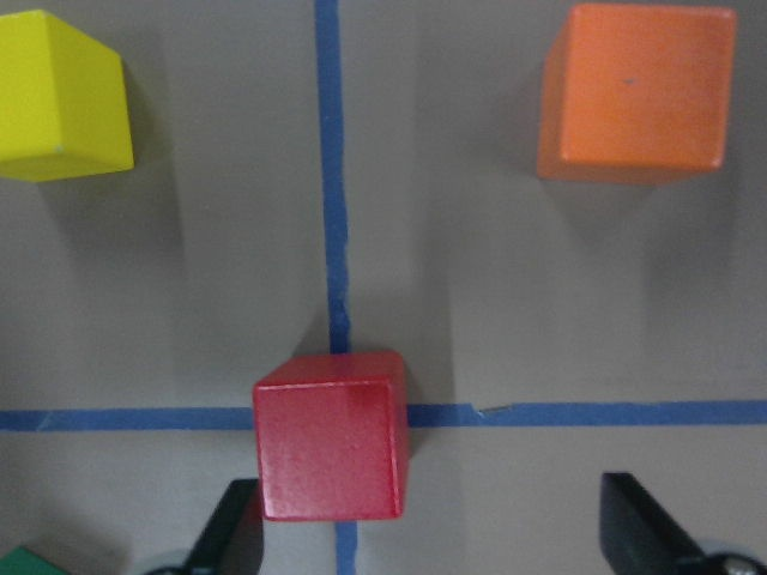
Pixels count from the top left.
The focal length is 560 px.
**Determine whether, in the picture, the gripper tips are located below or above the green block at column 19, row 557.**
Above

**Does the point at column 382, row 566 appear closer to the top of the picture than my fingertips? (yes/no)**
No

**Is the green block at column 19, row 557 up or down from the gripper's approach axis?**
Down

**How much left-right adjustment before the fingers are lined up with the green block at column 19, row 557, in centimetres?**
Left 17.9 centimetres

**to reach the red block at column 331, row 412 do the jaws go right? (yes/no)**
No

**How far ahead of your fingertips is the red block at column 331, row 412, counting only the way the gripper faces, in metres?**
~0.030 metres

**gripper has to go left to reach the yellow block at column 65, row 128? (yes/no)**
Yes

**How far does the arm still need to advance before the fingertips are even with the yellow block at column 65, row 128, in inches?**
~1.8 inches

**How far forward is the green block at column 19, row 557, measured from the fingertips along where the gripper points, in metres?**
~0.083 metres

